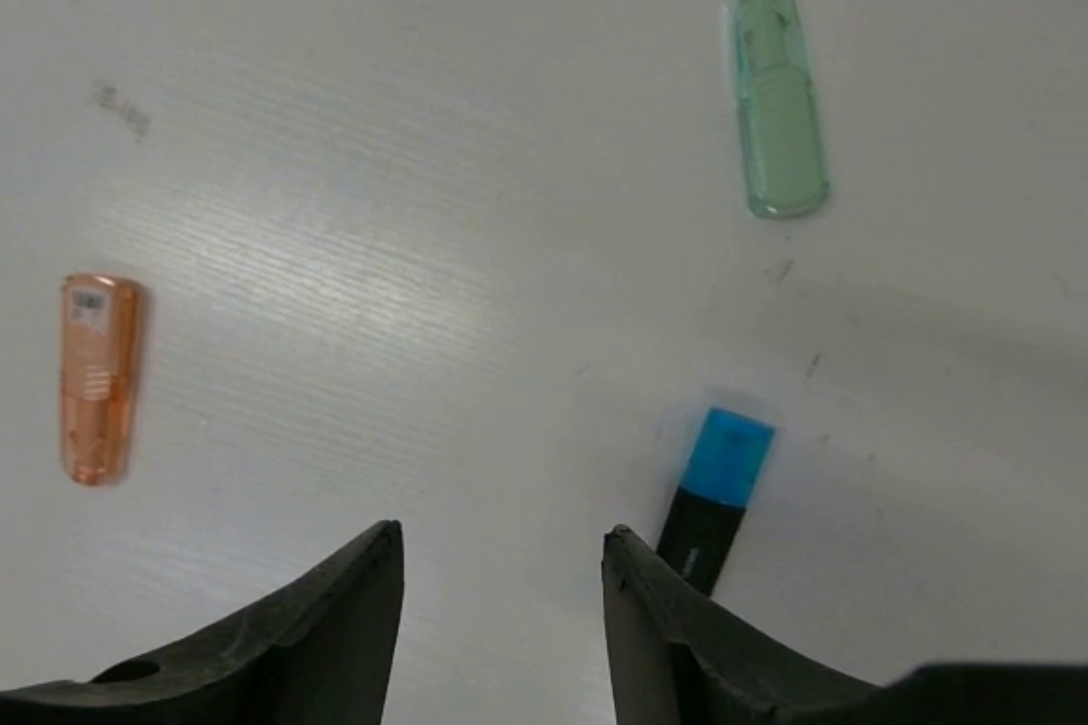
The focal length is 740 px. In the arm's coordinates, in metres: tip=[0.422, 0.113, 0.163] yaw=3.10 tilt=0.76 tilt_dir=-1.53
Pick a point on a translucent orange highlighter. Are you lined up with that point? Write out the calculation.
Translucent orange highlighter: pixel (102, 305)
Where the gripper would land, going straight down: (545, 451)
Error right in the picture ~ -0.170 m
Error up in the picture ~ 0.056 m
Picture right, in the arm's axes = (cos(yaw), sin(yaw)) = (cos(3.10), sin(3.10)) = (-0.999, 0.042)
Picture up, in the arm's axes = (-sin(yaw), cos(yaw)) = (-0.042, -0.999)
Move = error right * picture right + error up * picture up = -0.170 * (-0.999, 0.042) + 0.056 * (-0.042, -0.999) = (0.167, -0.063) m
Goal = tip + move = (0.422, 0.113) + (0.167, -0.063) = (0.589, 0.050) m
Length of the move = sqrt(0.167**2 + (-0.063)**2) = 0.178 m
Lined up (within 0.02 m)? 0.178 >= 0.02, so no
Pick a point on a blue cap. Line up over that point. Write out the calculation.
Blue cap: pixel (731, 446)
Where the gripper would land, going straight down: (545, 451)
Error right in the picture ~ 0.071 m
Error up in the picture ~ 0.005 m
Picture right, in the arm's axes = (cos(yaw), sin(yaw)) = (cos(3.10), sin(3.10)) = (-0.999, 0.042)
Picture up, in the arm's axes = (-sin(yaw), cos(yaw)) = (-0.042, -0.999)
Move = error right * picture right + error up * picture up = 0.071 * (-0.999, 0.042) + 0.005 * (-0.042, -0.999) = (-0.071, -0.002) m
Goal = tip + move = (0.422, 0.113) + (-0.071, -0.002) = (0.351, 0.111) m
Length of the move = sqrt((-0.071)**2 + (-0.002)**2) = 0.071 m
Lined up before the move (within 0.02 m)? 0.071 >= 0.02, so no
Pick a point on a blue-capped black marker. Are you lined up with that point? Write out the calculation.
Blue-capped black marker: pixel (711, 498)
Where the gripper would land, going straight down: (545, 451)
Error right in the picture ~ 0.064 m
Error up in the picture ~ -0.015 m
Picture right, in the arm's axes = (cos(yaw), sin(yaw)) = (cos(3.10), sin(3.10)) = (-0.999, 0.042)
Picture up, in the arm's axes = (-sin(yaw), cos(yaw)) = (-0.042, -0.999)
Move = error right * picture right + error up * picture up = 0.064 * (-0.999, 0.042) + (-0.015) * (-0.042, -0.999) = (-0.063, 0.018) m
Goal = tip + move = (0.422, 0.113) + (-0.063, 0.018) = (0.359, 0.131) m
Length of the move = sqrt((-0.063)**2 + 0.018**2) = 0.066 m
Lined up (within 0.02 m)? 0.066 >= 0.02, so no
